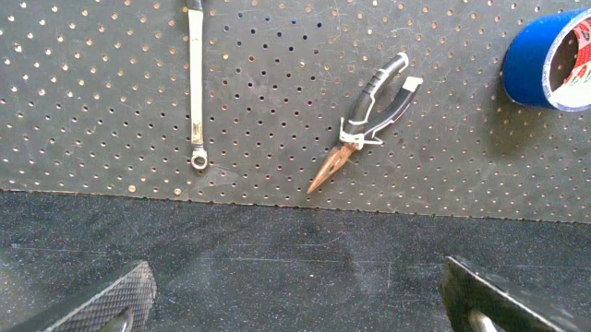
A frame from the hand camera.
From what the wrist cam shows, up or down to be dead-on the tape roll? up
how far do the fingers have to go forward to get to the tape roll
(Unit: metres) Just the number. 0.222
Could you work out how far sideways the hand must move to line up with the pegboard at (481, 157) (metres)? Just the number. Count right as positive. 0.229
Estimate the left/right move needed to align the gripper with the wrench. (Unit: metres) Just the number. Use signs: + is right. -0.107
How much lateral travel brings the tool tip in line with the tape roll (metres)? Just the number. Use signs: + is right. 0.231
Determine if the end effector, advanced 0.42 m along its pointing direction, would still be short of the pegboard. no
How far is the wrench from where the picture was taken (metres)? Just the number. 0.339
